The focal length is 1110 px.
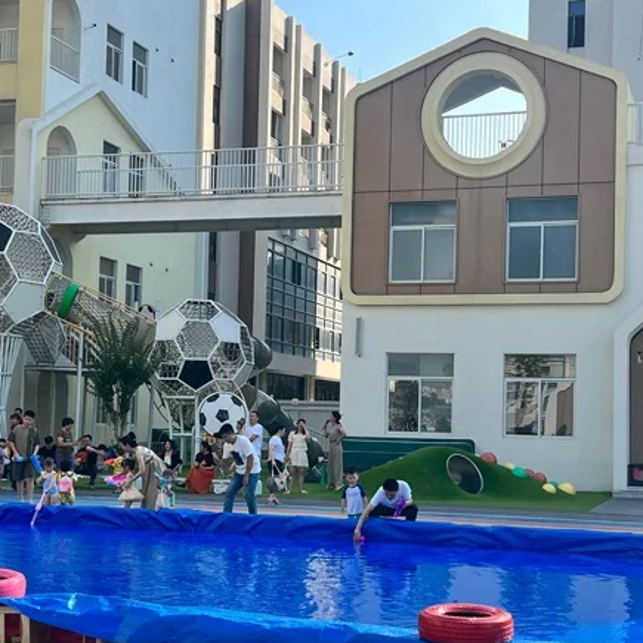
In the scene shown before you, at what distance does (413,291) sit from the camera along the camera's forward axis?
2904cm

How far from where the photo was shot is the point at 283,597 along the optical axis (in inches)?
523

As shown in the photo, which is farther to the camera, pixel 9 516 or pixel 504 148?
pixel 504 148

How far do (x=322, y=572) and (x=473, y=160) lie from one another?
51.8ft

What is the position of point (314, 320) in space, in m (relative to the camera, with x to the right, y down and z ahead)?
(-0.42, -0.08, 64.86)

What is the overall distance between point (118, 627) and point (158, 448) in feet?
43.5

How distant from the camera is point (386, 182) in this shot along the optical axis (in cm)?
2942

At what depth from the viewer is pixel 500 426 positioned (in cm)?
2800

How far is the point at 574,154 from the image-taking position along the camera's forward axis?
27786 mm

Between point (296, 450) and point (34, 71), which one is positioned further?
point (34, 71)

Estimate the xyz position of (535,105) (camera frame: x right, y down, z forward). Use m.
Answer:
(5.46, -5.49, 28.15)

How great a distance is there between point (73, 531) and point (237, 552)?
3.51 m

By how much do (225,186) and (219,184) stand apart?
0.76 metres

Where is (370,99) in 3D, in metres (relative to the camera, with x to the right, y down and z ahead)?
(1.32, -5.94, 29.77)

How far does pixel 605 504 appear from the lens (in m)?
24.1

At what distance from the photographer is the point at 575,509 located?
2299cm

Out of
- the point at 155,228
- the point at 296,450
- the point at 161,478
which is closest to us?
the point at 161,478

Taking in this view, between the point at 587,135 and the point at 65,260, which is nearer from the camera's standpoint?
the point at 587,135

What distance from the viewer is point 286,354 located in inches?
2365

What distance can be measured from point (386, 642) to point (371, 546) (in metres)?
8.83

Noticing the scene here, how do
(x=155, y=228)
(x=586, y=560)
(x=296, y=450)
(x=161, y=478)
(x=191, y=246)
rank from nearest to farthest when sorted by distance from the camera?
(x=586, y=560) → (x=161, y=478) → (x=296, y=450) → (x=155, y=228) → (x=191, y=246)

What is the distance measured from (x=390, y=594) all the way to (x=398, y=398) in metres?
15.5

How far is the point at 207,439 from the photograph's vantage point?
89.5ft
